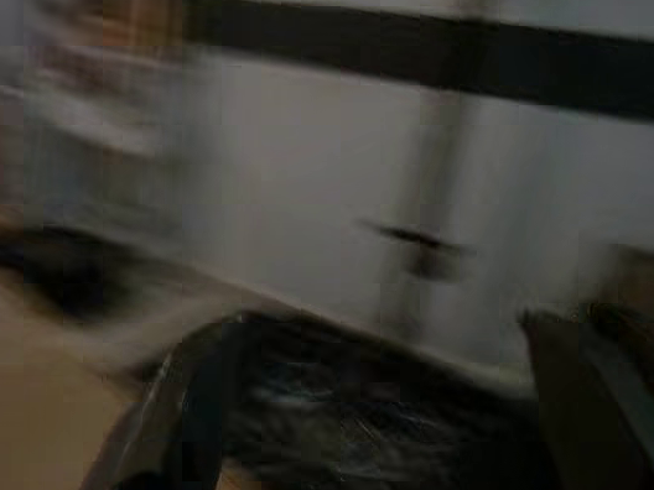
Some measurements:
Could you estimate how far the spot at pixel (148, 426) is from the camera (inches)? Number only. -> 2.8
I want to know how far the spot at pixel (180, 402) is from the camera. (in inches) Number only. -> 2.9
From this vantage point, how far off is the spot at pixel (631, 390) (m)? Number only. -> 0.074
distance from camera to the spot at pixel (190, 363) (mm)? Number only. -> 82
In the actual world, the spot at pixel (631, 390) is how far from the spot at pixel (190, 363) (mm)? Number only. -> 69
